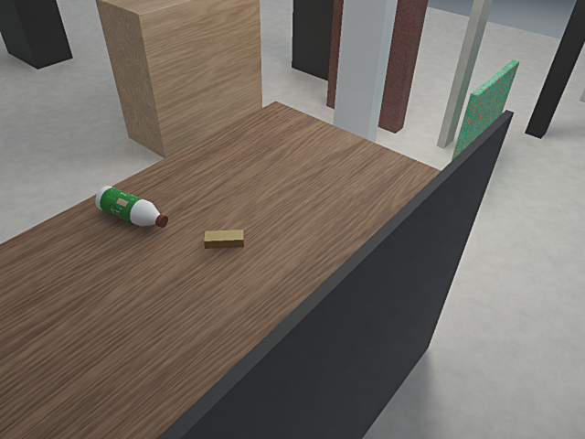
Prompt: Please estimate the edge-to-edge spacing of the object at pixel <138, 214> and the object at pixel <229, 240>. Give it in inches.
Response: 3.9

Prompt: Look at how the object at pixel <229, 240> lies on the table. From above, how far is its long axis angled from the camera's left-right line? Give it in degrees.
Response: 4

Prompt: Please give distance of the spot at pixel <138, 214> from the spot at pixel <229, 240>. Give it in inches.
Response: 9.0

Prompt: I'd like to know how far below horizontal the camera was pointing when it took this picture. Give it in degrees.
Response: 41

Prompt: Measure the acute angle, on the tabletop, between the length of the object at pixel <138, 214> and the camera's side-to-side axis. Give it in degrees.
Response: 28

